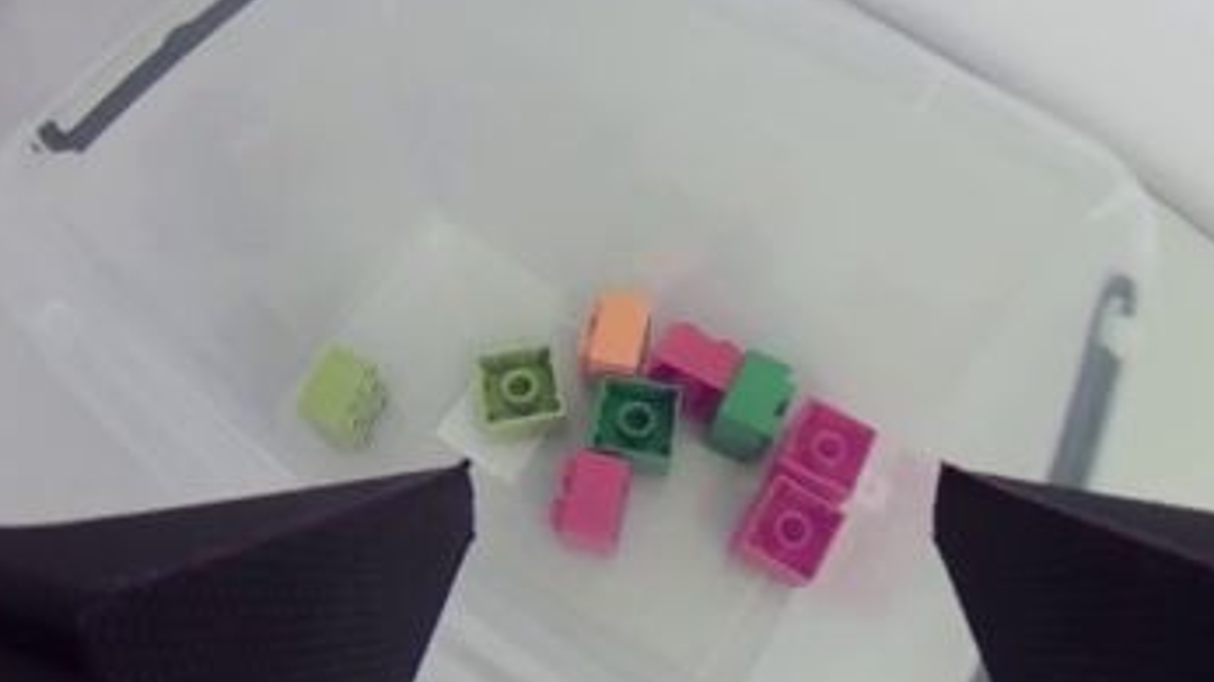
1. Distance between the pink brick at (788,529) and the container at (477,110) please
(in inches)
About 7.9 inches.
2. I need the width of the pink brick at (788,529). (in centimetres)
About 3.3 centimetres.
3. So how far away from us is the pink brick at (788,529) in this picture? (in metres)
About 0.290 metres.
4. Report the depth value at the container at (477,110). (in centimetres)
About 29.6 centimetres.
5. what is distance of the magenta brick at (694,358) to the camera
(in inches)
About 12.1 inches.
